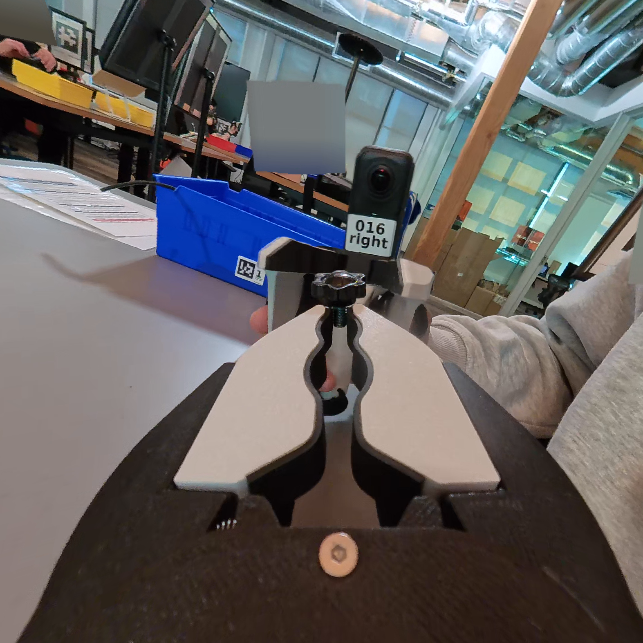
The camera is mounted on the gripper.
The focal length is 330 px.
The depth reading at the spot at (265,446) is 7.1 centimeters.
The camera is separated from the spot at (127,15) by 86.0 centimeters.
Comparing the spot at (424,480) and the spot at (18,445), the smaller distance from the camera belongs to the spot at (424,480).
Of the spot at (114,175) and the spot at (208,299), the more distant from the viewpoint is the spot at (114,175).
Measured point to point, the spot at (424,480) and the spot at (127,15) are 121.2 centimeters apart.
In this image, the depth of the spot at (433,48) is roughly 437.6 centimeters.
